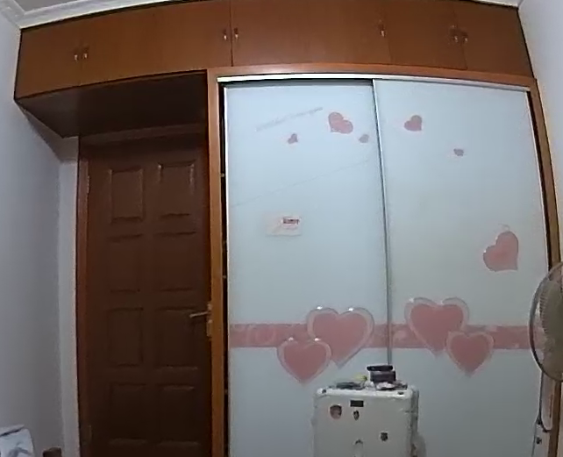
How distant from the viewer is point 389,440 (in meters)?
1.793

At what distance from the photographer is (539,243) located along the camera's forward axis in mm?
2308

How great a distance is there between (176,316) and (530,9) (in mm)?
2524

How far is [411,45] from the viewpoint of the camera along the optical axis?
250.5 cm

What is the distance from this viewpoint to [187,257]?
298.6cm

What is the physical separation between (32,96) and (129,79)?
0.528 meters

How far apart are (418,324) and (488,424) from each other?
541 millimetres

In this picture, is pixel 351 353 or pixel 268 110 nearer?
pixel 351 353

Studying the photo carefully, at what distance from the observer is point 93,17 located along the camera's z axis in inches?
102.99

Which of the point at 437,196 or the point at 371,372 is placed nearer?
the point at 371,372

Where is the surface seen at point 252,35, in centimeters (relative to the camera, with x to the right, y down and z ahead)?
(-11.2, -95.0, 253.8)

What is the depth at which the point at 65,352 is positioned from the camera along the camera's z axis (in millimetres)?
2906

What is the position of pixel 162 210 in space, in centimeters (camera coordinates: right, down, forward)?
(-66.8, -11.0, 305.5)

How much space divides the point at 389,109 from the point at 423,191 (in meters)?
0.413

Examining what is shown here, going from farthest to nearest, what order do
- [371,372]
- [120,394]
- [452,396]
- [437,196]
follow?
[120,394] > [437,196] > [452,396] > [371,372]

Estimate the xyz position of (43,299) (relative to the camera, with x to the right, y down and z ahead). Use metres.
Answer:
(-1.294, 0.351, 2.751)

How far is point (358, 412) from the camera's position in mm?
1838

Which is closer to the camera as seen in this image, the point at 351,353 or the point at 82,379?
the point at 351,353

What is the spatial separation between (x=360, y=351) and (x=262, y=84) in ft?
4.262

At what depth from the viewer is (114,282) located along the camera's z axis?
2.990m

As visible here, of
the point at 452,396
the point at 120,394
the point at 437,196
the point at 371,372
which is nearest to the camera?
the point at 371,372

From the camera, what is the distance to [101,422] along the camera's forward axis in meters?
2.831

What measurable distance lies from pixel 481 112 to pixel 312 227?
100.2 centimetres
